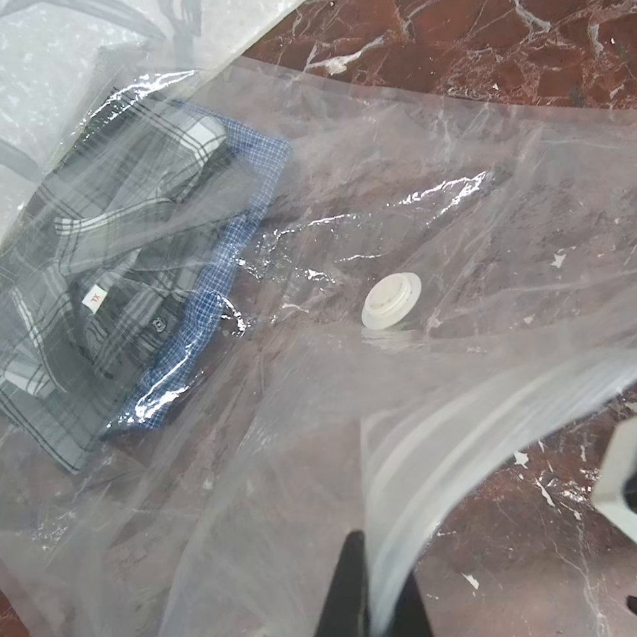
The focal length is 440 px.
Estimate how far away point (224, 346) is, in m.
0.393
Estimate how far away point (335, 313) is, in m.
0.372
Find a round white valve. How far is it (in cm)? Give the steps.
Pixel: (392, 297)
Edge pixels: (364, 325), (416, 274)
Size in pixels = √((416 - 364)² + (325 - 274)²) = 73 px
Actual size ≈ 5.8 cm
Distance = focal length · actual size / size in pixels = 440 · 5.8 / 73 = 35.0 cm
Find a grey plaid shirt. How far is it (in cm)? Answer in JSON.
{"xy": [75, 313], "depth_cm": 38.5}
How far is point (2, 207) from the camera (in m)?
0.500
